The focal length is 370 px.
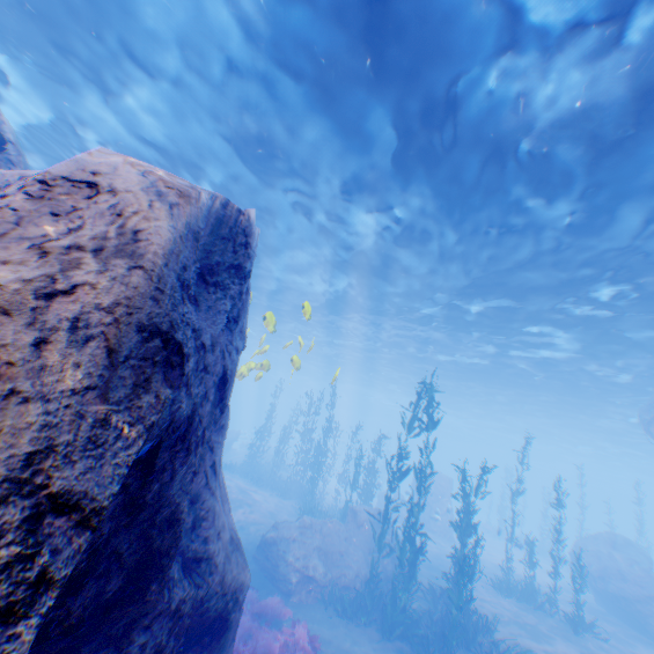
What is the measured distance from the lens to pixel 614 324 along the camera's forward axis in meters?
17.3

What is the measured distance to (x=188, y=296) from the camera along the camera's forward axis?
2.82 metres

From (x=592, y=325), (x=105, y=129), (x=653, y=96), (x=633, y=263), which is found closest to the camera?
(x=653, y=96)

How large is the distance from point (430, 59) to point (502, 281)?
10.6 m

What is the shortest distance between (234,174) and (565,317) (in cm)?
1664

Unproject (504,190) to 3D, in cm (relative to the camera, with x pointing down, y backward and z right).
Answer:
(-431, -1149, 557)

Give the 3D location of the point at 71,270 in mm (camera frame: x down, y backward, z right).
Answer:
(-301, -1942, -1340)

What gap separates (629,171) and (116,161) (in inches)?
478

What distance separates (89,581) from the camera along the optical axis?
2.56 m

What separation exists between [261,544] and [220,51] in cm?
1742

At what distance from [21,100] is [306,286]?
15.4 meters

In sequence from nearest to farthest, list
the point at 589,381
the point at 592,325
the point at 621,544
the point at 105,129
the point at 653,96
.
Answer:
1. the point at 653,96
2. the point at 105,129
3. the point at 592,325
4. the point at 621,544
5. the point at 589,381

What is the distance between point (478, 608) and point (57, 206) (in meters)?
18.5

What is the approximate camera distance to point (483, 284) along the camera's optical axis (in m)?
17.2

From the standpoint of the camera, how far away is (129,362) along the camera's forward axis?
6.84ft

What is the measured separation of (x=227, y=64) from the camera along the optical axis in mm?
10046

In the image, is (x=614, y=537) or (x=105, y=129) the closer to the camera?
(x=105, y=129)

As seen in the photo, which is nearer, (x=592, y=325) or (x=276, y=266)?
(x=592, y=325)

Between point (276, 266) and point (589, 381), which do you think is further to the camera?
point (589, 381)

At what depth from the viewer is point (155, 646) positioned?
10.8ft

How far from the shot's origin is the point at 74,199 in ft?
8.10

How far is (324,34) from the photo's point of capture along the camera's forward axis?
8.55 metres

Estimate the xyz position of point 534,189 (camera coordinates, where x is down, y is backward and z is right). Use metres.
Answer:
(-4.21, -11.11, 6.30)
